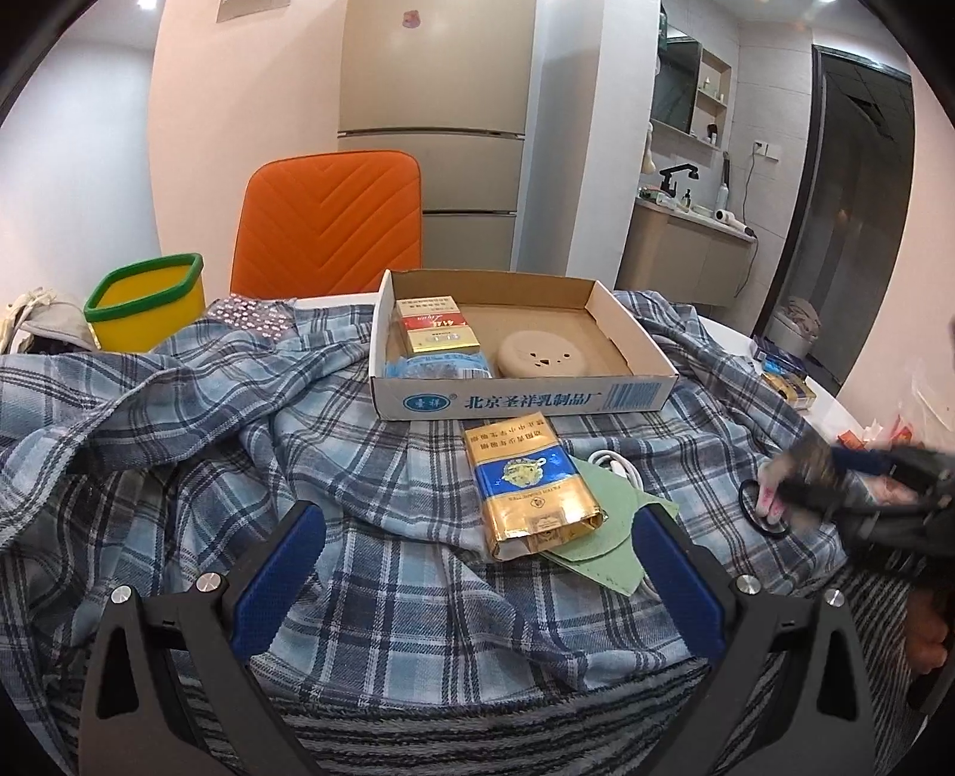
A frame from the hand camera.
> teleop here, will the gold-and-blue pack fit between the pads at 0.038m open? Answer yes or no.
No
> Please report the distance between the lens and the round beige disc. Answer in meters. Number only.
0.307
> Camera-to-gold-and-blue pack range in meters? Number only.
0.173
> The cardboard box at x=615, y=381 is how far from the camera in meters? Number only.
0.258
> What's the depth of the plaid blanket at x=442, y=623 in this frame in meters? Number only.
0.151
